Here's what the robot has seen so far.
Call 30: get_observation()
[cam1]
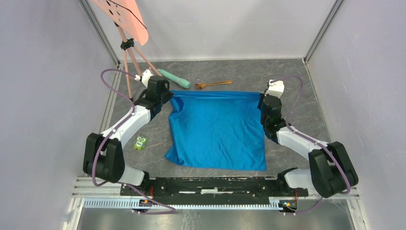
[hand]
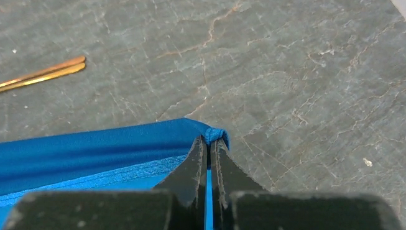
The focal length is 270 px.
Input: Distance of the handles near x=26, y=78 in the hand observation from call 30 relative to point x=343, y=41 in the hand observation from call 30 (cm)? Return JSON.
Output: {"result_cm": 42.0}
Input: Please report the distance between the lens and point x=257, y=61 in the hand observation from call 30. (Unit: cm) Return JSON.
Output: {"result_cm": 34.5}
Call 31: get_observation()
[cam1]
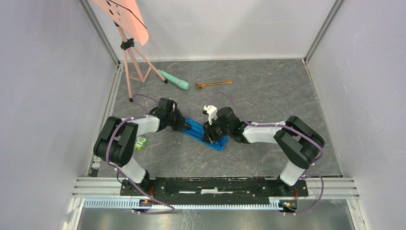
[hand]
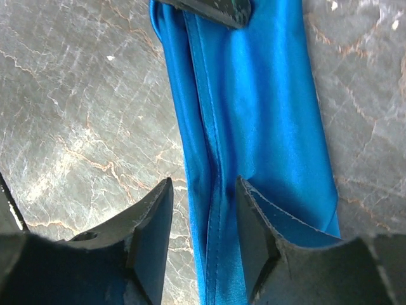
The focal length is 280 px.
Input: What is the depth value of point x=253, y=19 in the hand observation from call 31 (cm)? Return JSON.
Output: {"result_cm": 15.5}
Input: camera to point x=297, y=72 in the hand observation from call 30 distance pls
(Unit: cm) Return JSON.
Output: {"result_cm": 33.4}
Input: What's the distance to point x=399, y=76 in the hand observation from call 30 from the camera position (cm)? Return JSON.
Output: {"result_cm": 32.4}
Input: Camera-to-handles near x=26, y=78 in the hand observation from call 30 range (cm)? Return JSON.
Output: {"result_cm": 35.1}
